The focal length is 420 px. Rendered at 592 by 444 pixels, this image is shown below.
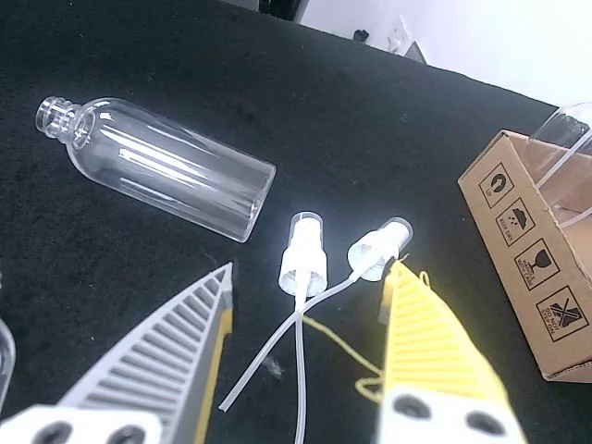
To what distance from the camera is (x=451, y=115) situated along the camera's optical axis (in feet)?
1.315

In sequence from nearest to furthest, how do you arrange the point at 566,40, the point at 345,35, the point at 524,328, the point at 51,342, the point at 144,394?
the point at 144,394, the point at 51,342, the point at 524,328, the point at 566,40, the point at 345,35

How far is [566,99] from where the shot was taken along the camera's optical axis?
83.2cm

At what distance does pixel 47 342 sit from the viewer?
0.171 meters

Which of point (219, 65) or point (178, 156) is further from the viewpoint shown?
point (219, 65)

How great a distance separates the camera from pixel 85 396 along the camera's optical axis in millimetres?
71

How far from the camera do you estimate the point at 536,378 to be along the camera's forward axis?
23.3 centimetres

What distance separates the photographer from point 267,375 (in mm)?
189

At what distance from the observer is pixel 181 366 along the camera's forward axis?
0.081m

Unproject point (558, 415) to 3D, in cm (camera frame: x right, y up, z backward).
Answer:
(14.5, -10.6, -22.2)

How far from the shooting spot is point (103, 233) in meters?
0.209

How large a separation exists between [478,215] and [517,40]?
89.8 centimetres

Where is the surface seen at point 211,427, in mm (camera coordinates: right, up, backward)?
(-30, -84, -169)

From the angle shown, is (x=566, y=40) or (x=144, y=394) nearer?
(x=144, y=394)

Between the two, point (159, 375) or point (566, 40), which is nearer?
point (159, 375)

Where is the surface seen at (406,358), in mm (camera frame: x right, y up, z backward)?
(28, -33, -97)

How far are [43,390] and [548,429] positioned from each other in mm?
237

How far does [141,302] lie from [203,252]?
0.135 ft

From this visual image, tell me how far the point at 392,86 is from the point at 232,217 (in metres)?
0.262

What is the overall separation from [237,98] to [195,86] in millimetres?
31

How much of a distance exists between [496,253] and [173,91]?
24.7 cm

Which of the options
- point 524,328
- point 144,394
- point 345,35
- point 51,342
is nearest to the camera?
point 144,394

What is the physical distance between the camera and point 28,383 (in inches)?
6.30
